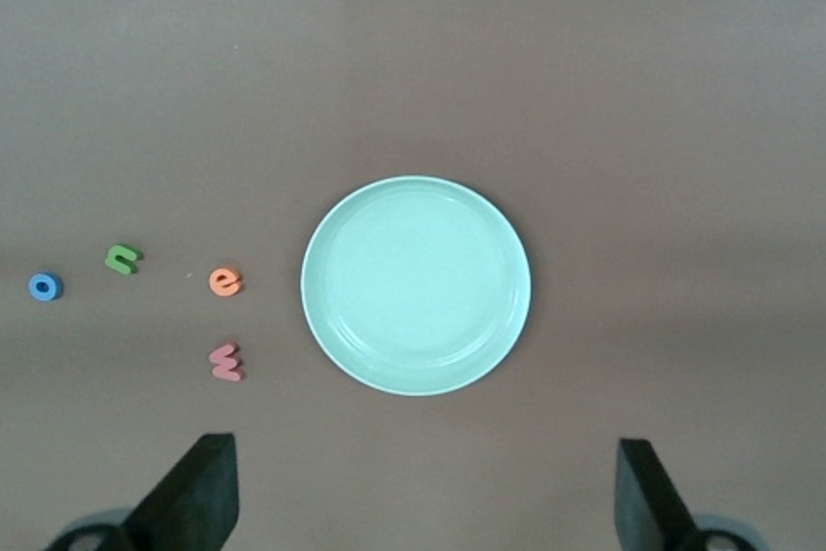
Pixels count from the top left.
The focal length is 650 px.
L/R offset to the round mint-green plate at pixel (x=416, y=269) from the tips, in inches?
1.5 inches to the left

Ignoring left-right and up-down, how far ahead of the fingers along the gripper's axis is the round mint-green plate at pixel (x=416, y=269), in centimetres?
41.2 centimetres

